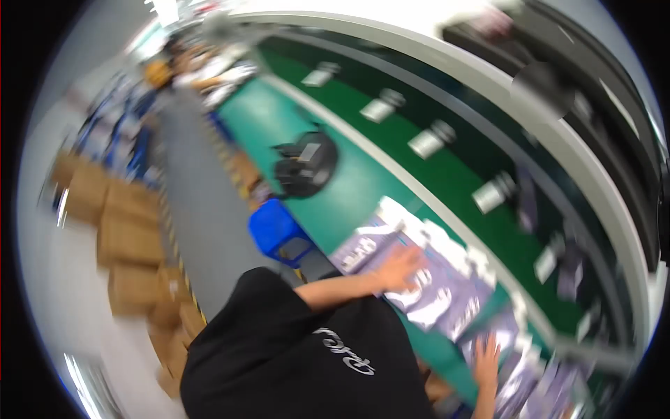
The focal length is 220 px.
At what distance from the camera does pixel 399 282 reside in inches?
21.44

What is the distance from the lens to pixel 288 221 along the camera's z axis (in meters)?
1.21

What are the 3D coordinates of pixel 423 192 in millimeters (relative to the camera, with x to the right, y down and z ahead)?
(244, -66, 665)

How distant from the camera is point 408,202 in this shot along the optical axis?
67.4 centimetres

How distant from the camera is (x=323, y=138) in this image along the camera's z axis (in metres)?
0.79

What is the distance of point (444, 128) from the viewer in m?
0.67

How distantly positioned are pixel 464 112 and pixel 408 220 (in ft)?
1.85

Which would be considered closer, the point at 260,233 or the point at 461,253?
the point at 461,253

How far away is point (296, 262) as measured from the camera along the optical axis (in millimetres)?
1488

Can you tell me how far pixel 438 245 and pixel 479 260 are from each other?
0.467 ft

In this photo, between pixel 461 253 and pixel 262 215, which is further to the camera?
pixel 262 215

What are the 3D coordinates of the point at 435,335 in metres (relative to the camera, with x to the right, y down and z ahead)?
(0.248, 0.350, 0.504)

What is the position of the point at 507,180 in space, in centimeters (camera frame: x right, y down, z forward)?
(55.4, -11.5, 59.5)

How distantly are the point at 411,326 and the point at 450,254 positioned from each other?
24.0 cm

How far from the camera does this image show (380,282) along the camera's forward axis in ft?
1.60

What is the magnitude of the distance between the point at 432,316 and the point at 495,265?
25.4 cm

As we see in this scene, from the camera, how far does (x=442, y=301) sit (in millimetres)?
521

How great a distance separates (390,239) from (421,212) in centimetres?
15.3

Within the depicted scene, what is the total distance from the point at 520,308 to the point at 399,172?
615mm

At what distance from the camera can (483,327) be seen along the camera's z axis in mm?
459
